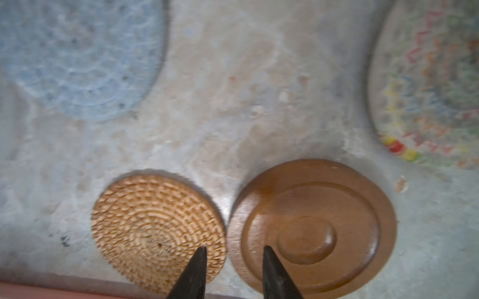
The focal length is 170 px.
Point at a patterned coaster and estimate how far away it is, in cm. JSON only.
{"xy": [153, 220], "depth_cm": 12.5}
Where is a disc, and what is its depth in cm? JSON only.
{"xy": [311, 209], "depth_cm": 10.8}
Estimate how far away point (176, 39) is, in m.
0.090
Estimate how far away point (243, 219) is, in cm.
11.3
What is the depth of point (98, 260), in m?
0.151
